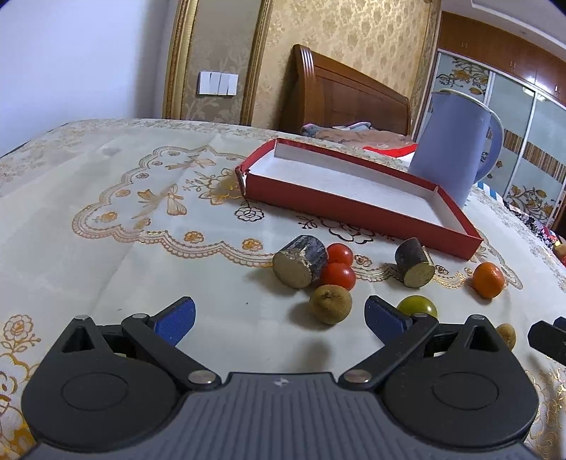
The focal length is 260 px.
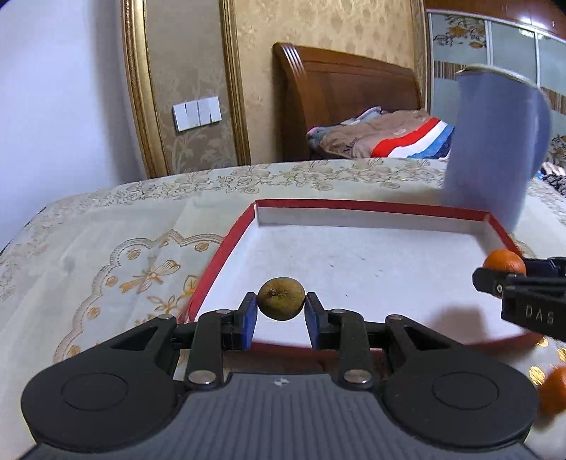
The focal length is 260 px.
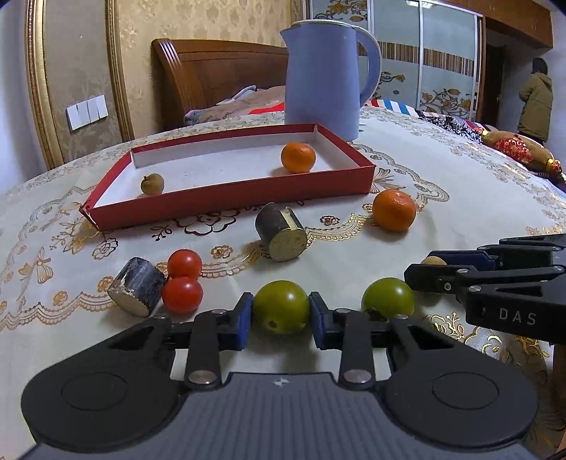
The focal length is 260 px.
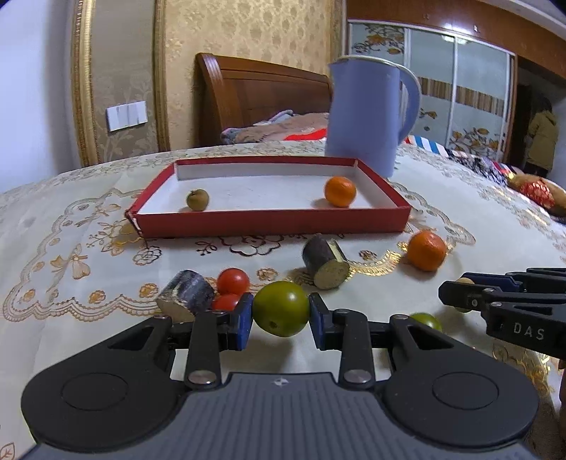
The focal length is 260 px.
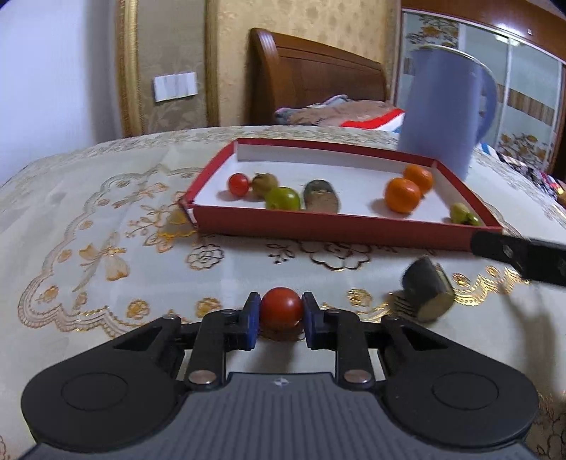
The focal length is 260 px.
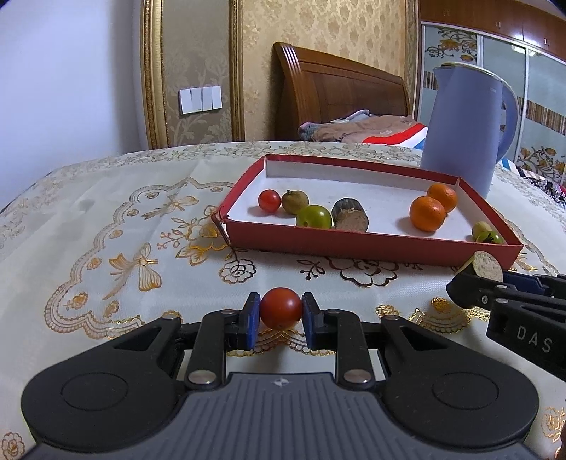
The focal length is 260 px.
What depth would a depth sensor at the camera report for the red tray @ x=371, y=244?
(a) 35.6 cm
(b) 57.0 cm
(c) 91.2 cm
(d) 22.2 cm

d

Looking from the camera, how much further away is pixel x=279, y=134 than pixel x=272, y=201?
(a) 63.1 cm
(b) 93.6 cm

b

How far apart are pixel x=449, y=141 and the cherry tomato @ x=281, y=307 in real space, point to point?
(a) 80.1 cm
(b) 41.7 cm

b

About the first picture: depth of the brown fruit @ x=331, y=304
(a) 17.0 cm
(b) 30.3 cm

a

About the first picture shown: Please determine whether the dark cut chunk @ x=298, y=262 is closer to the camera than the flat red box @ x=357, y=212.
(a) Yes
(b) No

a

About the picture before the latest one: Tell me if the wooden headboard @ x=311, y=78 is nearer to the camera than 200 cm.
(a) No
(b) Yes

b

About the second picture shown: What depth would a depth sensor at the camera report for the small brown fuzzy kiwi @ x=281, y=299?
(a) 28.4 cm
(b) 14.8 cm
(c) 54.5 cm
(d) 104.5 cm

b

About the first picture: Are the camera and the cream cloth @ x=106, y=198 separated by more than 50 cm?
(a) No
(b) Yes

a

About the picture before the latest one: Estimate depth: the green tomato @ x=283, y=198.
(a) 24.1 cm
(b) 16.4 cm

a

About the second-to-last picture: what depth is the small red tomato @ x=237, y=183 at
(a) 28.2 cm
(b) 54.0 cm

a

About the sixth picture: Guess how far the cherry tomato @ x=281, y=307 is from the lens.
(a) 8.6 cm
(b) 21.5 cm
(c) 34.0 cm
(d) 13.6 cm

d

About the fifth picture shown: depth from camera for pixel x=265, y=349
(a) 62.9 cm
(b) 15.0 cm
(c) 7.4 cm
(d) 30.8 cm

b

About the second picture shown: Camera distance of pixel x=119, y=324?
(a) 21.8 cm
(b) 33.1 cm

a

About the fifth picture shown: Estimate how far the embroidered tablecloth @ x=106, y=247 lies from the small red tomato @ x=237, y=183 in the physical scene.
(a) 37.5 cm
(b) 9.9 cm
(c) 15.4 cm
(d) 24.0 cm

c

